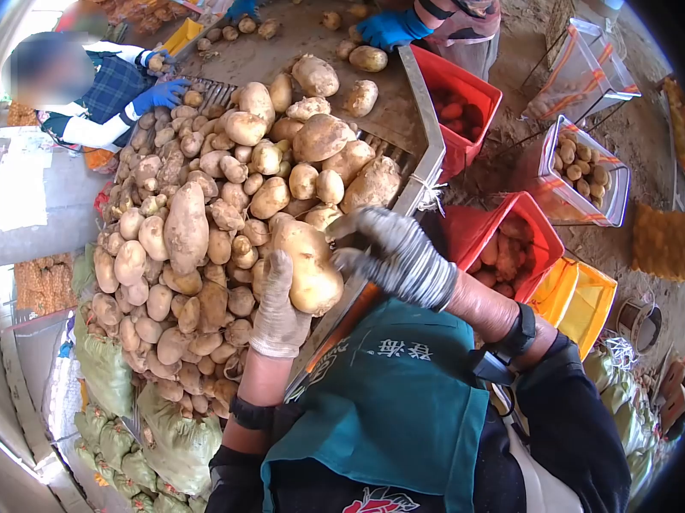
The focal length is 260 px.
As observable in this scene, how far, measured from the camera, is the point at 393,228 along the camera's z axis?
9.60 inches

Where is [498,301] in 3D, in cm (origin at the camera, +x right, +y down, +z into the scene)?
(17.3, 4.8, 25.0)

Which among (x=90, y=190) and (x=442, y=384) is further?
(x=90, y=190)

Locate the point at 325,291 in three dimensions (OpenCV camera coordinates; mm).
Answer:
(-18, 37, 277)

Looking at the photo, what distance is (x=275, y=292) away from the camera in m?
0.26

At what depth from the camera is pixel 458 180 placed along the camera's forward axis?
1.05 meters

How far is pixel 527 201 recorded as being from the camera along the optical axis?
47.7cm

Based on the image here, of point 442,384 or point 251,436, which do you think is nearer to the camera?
point 442,384

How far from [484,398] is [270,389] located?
240 millimetres

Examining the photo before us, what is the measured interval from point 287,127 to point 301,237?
0.970 feet

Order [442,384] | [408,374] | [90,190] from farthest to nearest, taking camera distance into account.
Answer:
[90,190]
[408,374]
[442,384]

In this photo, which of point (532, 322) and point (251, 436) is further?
point (251, 436)

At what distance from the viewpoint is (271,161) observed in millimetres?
425

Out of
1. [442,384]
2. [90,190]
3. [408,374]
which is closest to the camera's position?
[442,384]

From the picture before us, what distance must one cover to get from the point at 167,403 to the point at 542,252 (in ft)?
3.96

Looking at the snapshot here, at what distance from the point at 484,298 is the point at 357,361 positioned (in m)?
0.17

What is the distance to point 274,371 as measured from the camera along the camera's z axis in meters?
0.29

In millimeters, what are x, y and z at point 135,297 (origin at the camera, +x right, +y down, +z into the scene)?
(-410, 80, 399)

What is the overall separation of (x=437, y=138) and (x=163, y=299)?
0.61 metres

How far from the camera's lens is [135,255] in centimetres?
36.6

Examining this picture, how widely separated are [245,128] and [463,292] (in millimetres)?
417

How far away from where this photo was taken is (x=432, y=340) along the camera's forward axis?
329mm

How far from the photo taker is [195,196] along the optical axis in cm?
39.2
